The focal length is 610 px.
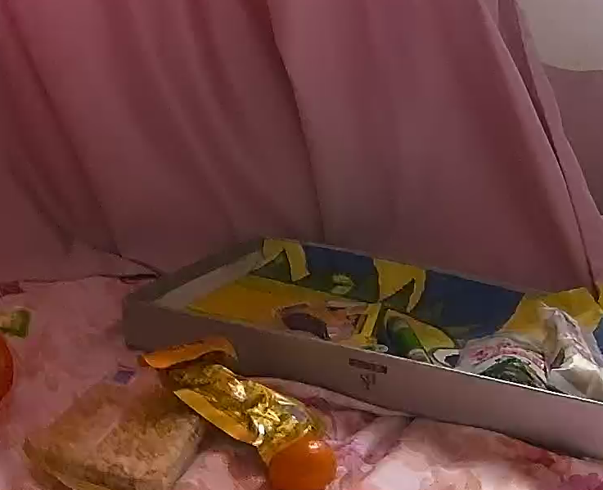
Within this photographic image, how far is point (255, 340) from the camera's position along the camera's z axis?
0.384 meters

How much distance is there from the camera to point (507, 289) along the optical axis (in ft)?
1.855

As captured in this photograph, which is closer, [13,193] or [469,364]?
[469,364]

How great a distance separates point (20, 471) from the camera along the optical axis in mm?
269

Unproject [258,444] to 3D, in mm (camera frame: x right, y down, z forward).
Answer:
(-21, 102, 301)

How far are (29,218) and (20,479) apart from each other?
0.389 metres

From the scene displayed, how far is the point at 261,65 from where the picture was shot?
2.034ft

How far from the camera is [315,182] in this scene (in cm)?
62.8

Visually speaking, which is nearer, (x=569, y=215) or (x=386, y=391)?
(x=386, y=391)

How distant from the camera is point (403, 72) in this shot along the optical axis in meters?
0.627

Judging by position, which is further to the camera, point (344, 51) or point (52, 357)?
point (344, 51)

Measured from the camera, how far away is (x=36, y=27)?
51.7cm

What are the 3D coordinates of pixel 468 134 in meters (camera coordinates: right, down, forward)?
(0.172, -0.120, 0.616)

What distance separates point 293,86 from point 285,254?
6.84 inches

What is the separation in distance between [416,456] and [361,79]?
1.321 feet

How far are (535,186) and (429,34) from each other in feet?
0.626

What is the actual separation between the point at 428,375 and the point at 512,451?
2.68 inches

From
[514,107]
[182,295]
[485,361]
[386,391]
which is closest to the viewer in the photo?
[386,391]

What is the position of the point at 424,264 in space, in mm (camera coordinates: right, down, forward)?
(132, 18, 654)

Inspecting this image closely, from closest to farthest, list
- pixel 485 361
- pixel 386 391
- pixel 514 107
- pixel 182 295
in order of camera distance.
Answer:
pixel 386 391 → pixel 485 361 → pixel 182 295 → pixel 514 107

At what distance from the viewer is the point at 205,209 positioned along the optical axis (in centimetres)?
63.0

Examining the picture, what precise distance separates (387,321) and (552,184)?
0.236 metres

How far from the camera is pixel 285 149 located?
2.072ft
